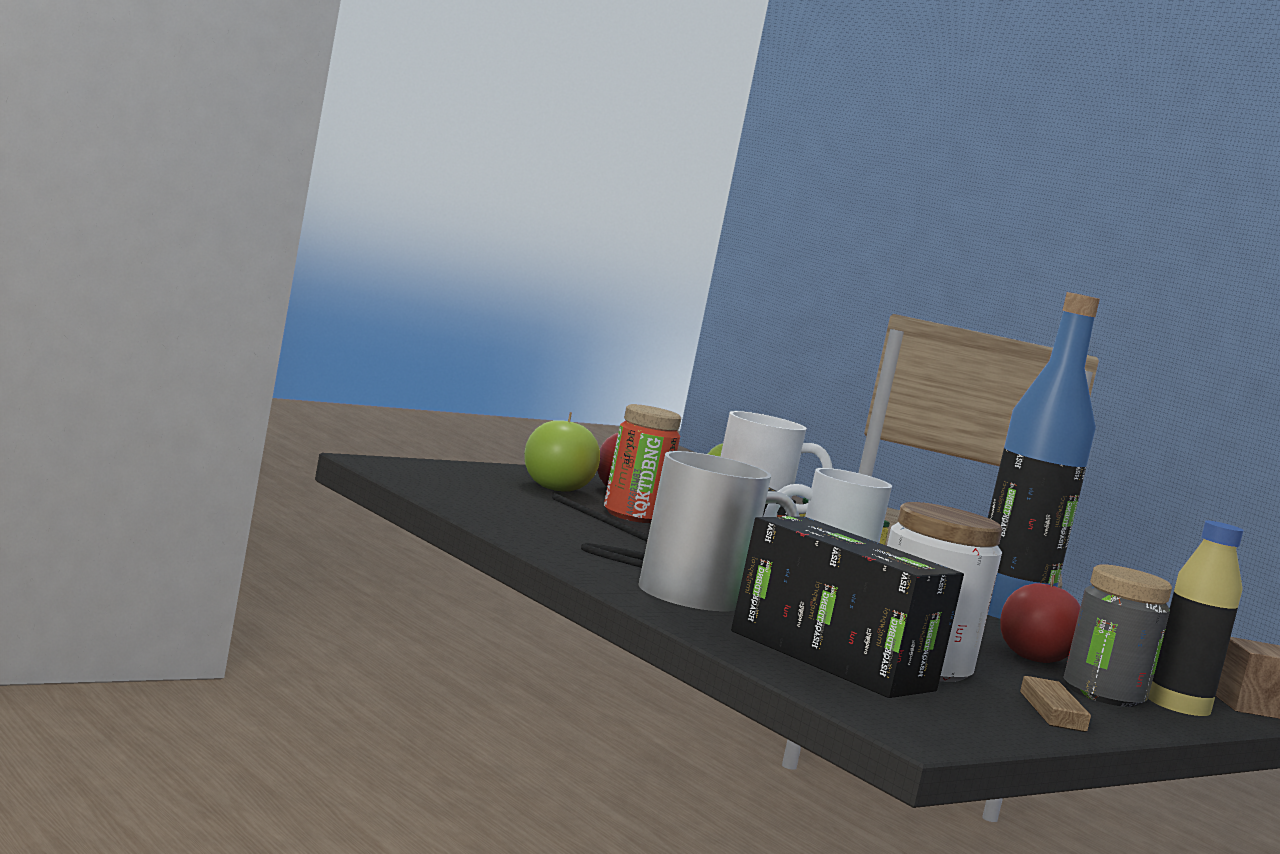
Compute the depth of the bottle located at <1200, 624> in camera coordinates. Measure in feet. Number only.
4.7
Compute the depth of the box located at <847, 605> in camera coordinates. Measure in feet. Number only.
4.4
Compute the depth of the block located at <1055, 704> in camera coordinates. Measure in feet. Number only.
4.4
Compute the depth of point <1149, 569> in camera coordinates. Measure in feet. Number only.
16.8
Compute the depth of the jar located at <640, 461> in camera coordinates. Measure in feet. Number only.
5.7
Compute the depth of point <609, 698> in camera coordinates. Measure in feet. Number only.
11.8
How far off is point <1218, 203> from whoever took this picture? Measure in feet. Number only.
16.5
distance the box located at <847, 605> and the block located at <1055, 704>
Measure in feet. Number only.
0.6
